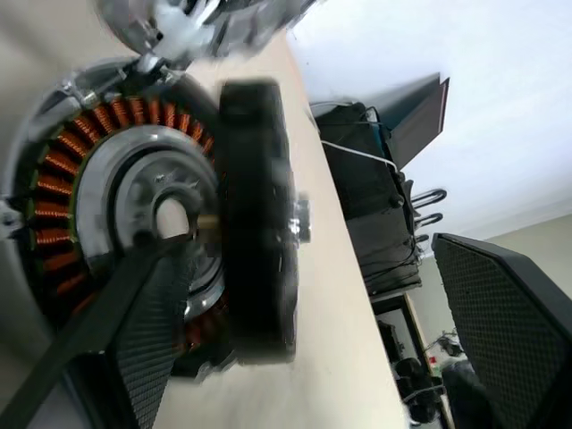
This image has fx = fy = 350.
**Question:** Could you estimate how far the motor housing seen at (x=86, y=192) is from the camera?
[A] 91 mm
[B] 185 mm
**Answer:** A

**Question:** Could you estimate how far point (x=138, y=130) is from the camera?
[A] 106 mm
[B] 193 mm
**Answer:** A

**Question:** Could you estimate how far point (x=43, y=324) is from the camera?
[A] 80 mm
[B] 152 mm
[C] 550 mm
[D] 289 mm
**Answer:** A

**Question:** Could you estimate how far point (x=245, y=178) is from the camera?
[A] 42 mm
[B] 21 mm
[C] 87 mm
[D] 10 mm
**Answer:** C

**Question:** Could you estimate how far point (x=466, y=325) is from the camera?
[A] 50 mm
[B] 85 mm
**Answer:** B

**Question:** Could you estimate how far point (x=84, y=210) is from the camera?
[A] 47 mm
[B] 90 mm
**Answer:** B

